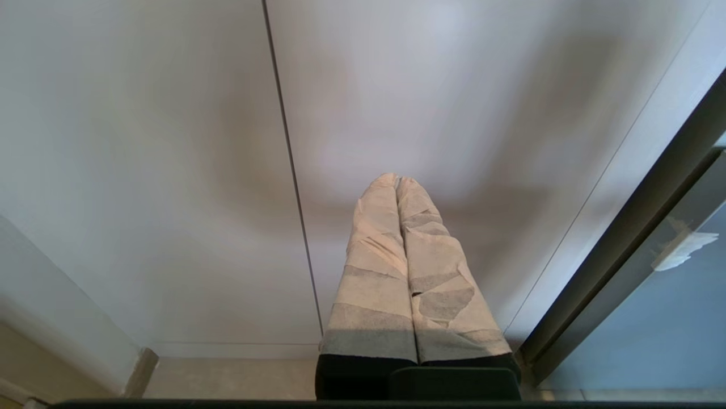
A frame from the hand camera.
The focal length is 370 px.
Tell me the distance from the camera to the cabinet door at pixel (171, 142).
Options: 25.6 cm | 13.4 cm | 49.2 cm | 94.4 cm
-> 49.2 cm
What is the distance between the camera and pixel (665, 286)?
Options: 62.3 cm | 33.7 cm | 18.3 cm | 115.1 cm
-> 62.3 cm
Depth check: which is nearer the camera, pixel (148, 30) or pixel (665, 232)?
Options: pixel (148, 30) | pixel (665, 232)
-> pixel (148, 30)
Which one is farther, camera-wise: pixel (80, 55) or pixel (289, 361)?
Options: pixel (80, 55) | pixel (289, 361)
-> pixel (289, 361)
If you stretched a string from the cabinet door at pixel (171, 142) straight to pixel (155, 249), how long would it be?
Options: 26.9 cm | 7.4 cm | 14.1 cm
-> 26.9 cm
Tell me the distance between pixel (289, 361) and pixel (148, 30).
Options: 93.7 cm | 194.5 cm | 135.0 cm | 280.3 cm
-> 93.7 cm
Camera distance of pixel (155, 249)?
Options: 33.2 cm | 66.5 cm
-> 66.5 cm
Tell me how far into the scene pixel (89, 21) sits, measured from the camera.
Options: 37.7 cm | 17.4 cm | 81.7 cm
-> 37.7 cm
